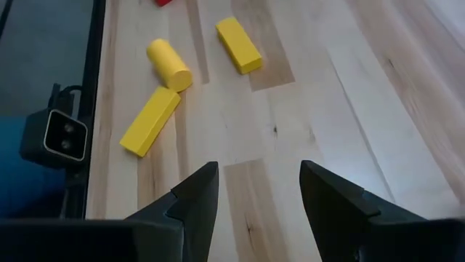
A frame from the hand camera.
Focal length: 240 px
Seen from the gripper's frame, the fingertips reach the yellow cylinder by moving 76 mm left, 29 mm up and 155 mm forward.
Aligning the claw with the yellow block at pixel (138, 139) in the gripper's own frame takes 107 mm left and 32 mm down.
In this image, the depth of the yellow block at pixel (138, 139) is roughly 232 mm.
